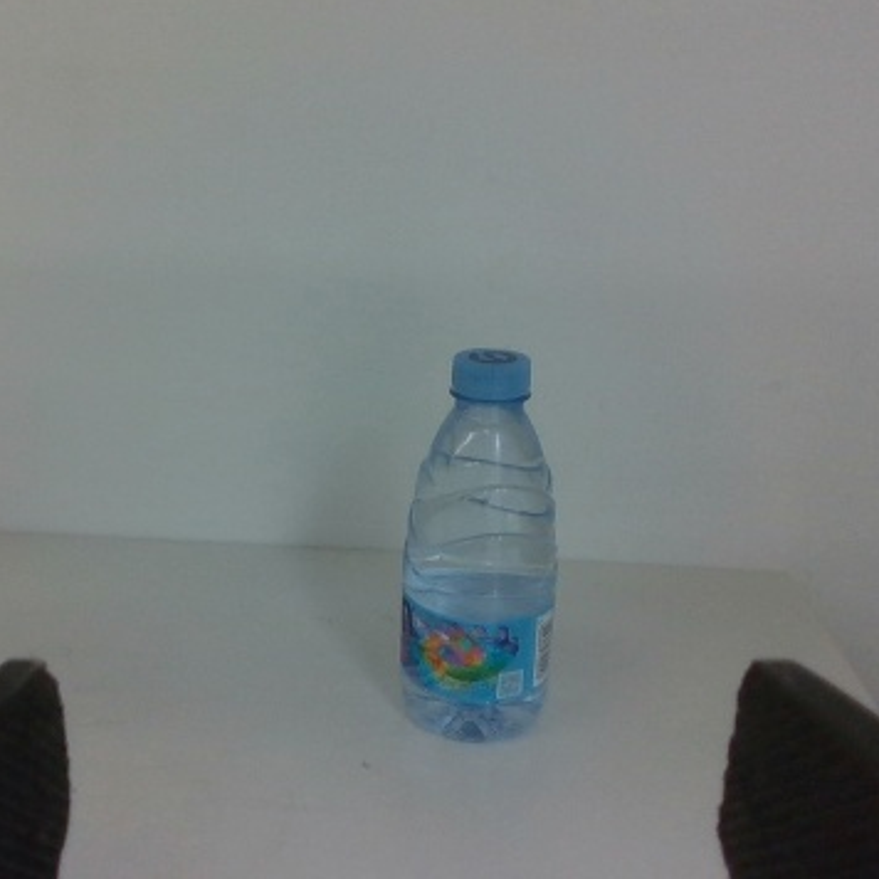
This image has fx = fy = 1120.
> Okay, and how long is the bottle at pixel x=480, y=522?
6.6 inches
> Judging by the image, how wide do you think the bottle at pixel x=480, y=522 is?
2.4 inches
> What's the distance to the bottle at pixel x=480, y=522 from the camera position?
18.0 inches
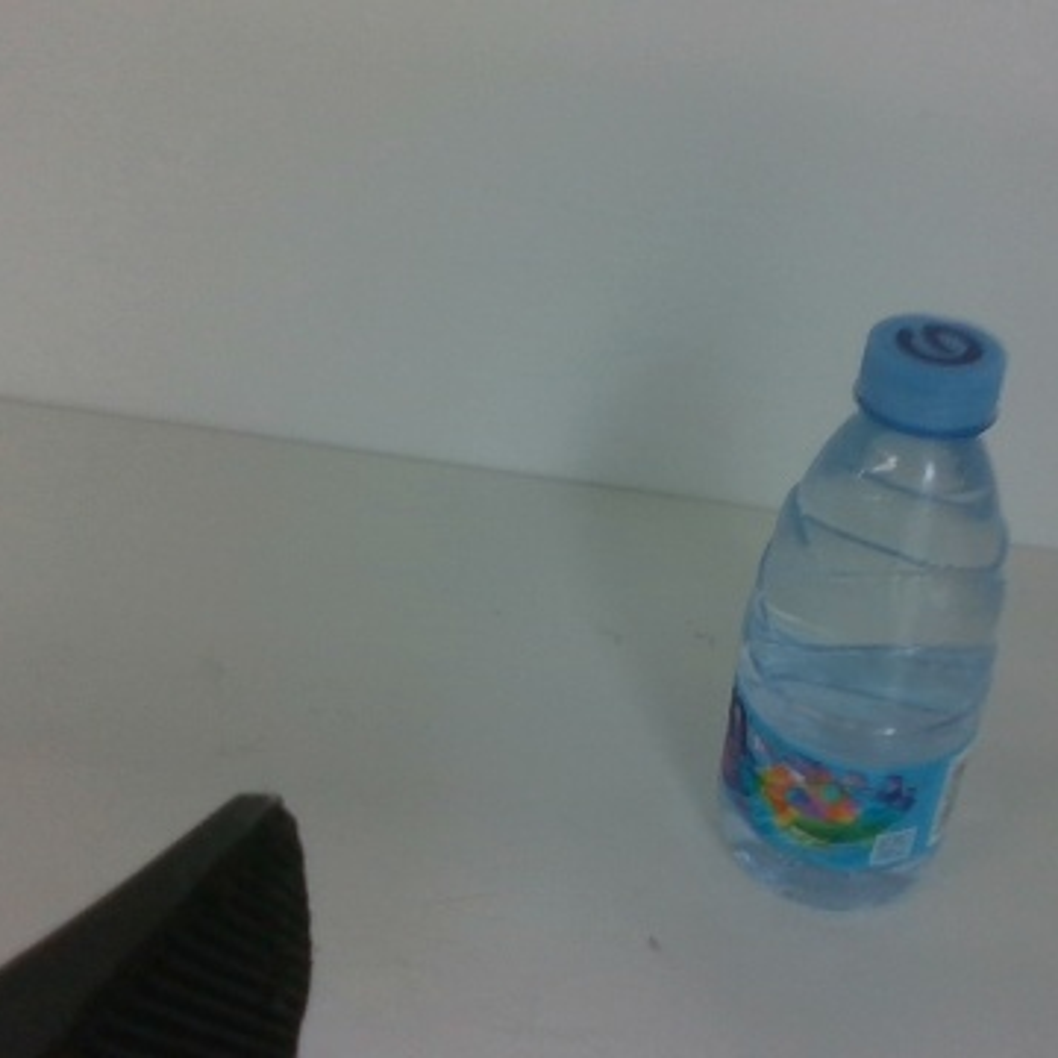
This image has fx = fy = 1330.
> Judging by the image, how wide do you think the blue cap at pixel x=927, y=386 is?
1.2 inches
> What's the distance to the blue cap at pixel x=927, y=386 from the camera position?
11.4 inches
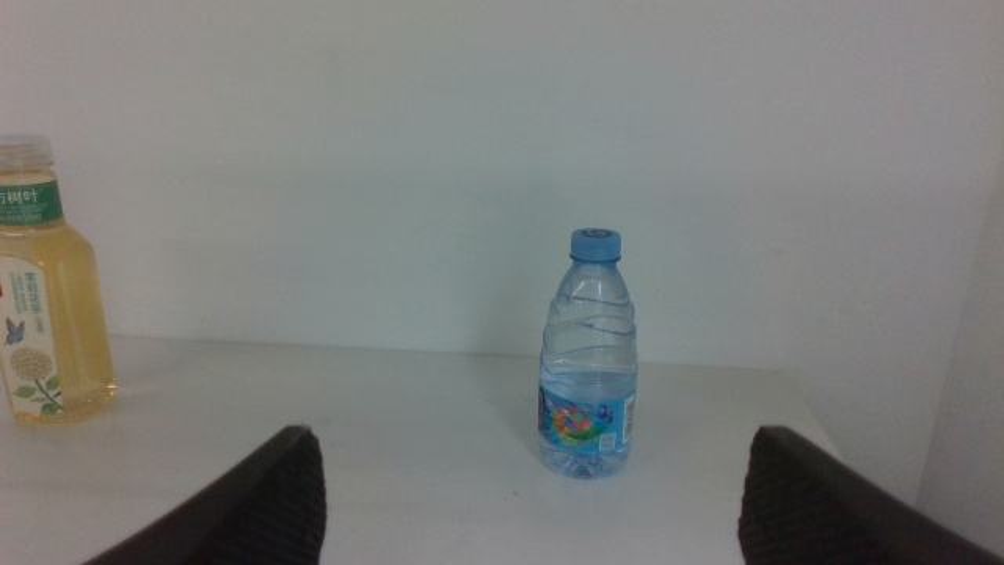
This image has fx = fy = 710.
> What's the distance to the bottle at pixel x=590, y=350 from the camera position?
18.0 inches
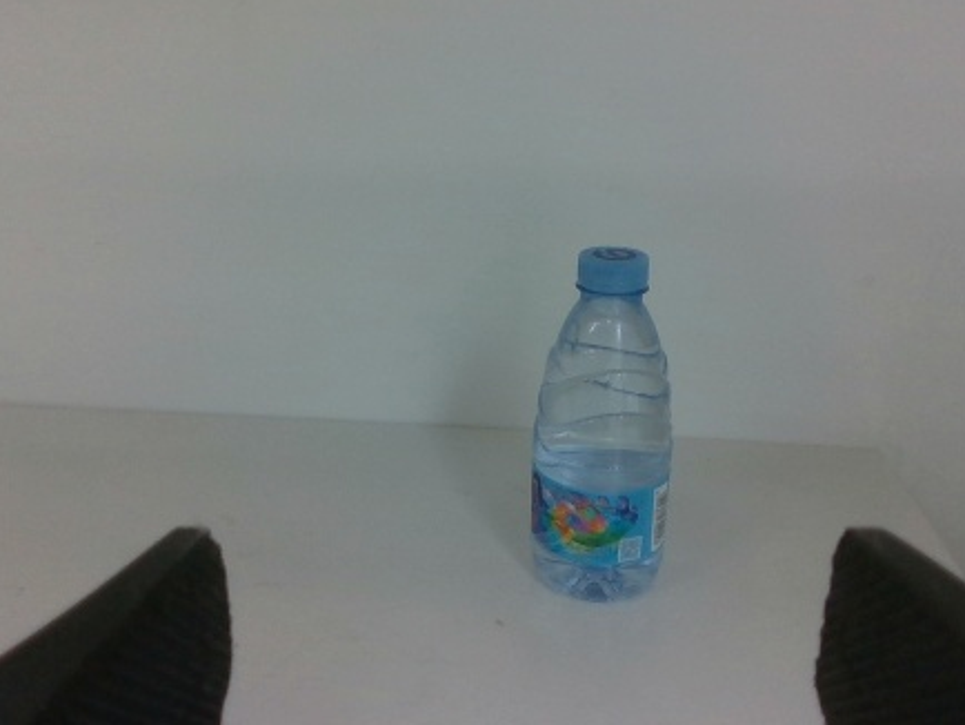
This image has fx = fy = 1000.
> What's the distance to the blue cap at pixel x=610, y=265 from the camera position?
17.3 inches
